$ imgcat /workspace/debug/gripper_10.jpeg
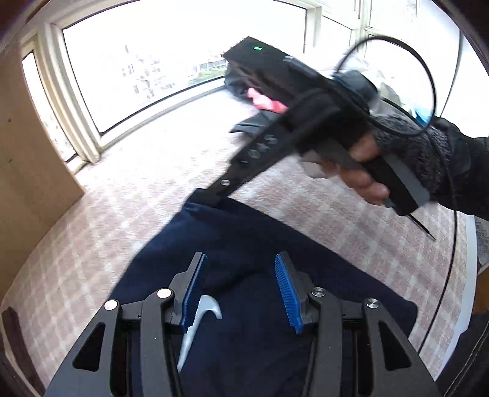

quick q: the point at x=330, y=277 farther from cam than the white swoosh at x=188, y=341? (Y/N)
Y.
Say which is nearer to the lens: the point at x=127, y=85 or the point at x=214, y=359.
The point at x=214, y=359.
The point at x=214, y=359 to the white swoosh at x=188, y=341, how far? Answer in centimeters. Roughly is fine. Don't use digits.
Three centimetres.
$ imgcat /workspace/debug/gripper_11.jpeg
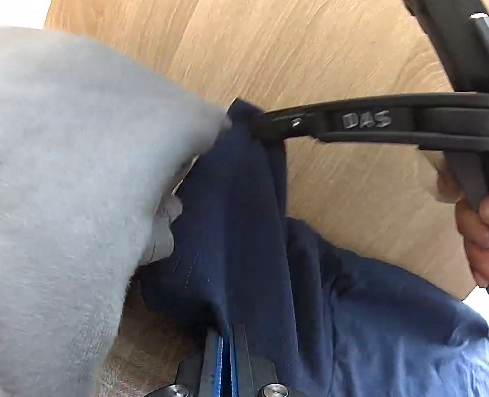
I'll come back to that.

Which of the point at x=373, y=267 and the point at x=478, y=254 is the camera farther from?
The point at x=373, y=267.
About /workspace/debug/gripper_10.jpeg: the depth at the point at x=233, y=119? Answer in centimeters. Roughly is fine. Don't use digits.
Thirty-three centimetres.
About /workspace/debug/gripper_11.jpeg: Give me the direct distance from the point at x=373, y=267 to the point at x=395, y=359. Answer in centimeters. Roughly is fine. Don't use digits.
Eight centimetres.
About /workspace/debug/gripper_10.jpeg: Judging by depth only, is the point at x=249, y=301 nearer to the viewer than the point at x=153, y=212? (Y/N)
Y.
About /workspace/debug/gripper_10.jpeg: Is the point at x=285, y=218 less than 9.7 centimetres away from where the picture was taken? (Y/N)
N.
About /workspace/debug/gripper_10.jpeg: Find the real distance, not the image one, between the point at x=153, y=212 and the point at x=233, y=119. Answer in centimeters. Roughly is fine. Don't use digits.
Twenty-three centimetres.
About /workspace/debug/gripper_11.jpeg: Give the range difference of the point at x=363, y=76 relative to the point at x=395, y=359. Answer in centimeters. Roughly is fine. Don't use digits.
Five centimetres.
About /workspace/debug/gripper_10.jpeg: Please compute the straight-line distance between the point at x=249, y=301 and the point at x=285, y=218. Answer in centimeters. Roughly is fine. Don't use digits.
Ten centimetres.
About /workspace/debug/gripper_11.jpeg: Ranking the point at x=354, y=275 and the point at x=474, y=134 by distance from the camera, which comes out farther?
The point at x=354, y=275.
